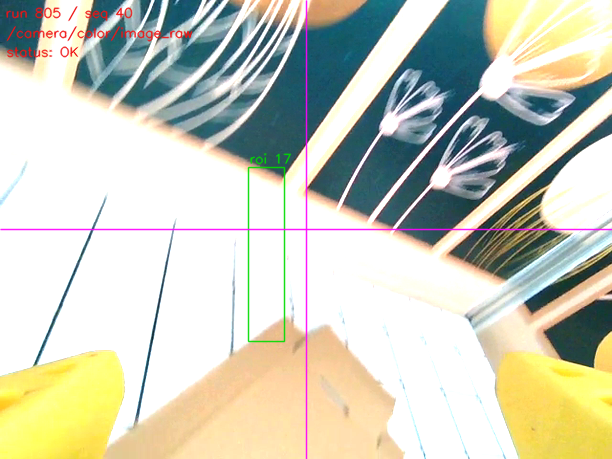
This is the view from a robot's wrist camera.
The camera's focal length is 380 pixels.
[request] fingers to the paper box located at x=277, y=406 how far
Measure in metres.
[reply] 0.409 m.
